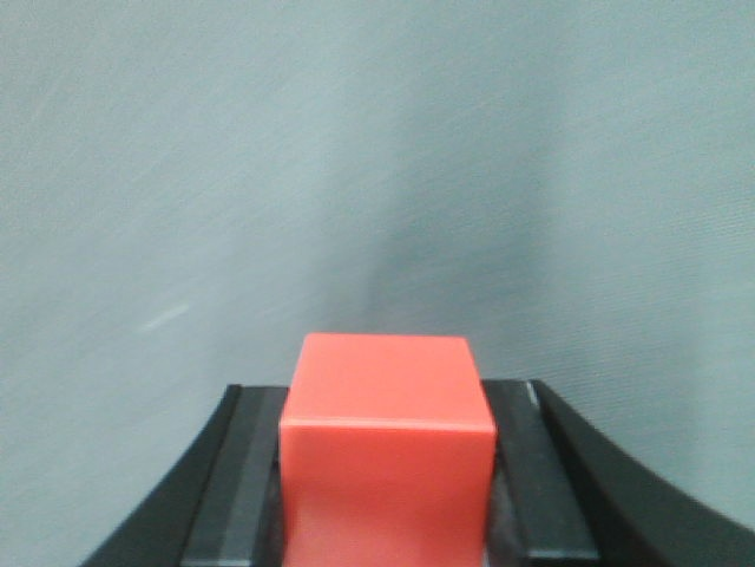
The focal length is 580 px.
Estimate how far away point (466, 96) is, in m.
0.237
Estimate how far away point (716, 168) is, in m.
0.225
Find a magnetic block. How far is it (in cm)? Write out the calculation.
Pixel: (389, 425)
Endpoints: (281, 450), (493, 450)
Size in pixels = 493 - 281 = 212 px
Physical size ≈ 3.3 cm
Distance = focal length × physical size / size in pixels = 580 × 3.3 / 212 = 9.0 cm
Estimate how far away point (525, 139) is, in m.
0.232
